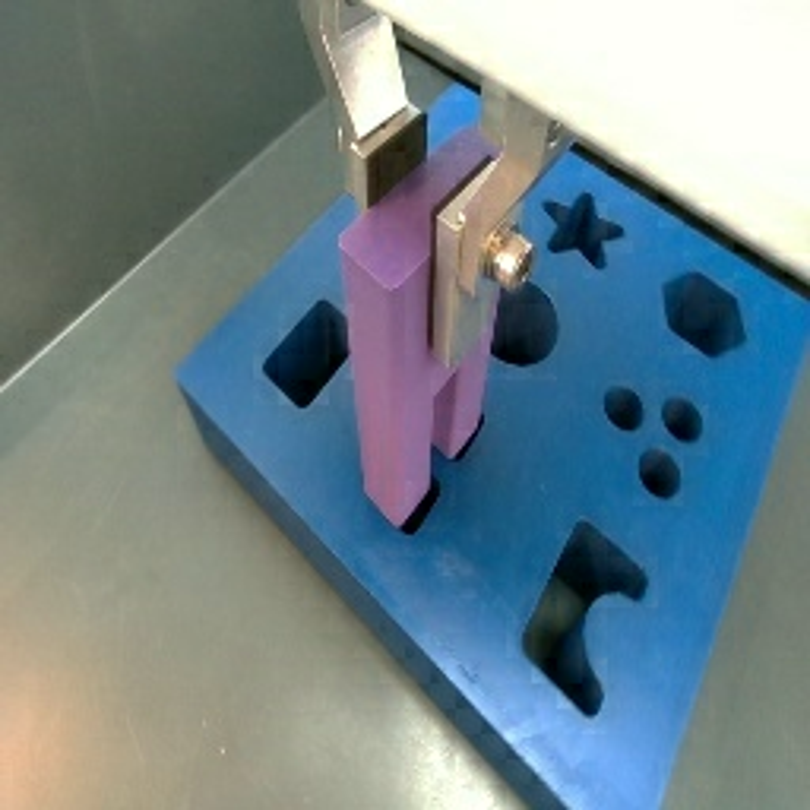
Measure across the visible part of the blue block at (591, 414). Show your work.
Actual span: about 24.0 cm
Edge pixels: (369, 621), (752, 266)
Apparent span = sqrt((752 - 369)^2 + (621 - 266)^2) = 522 px
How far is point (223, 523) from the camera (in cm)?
24.7
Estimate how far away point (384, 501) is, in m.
0.190
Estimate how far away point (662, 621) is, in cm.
18.4
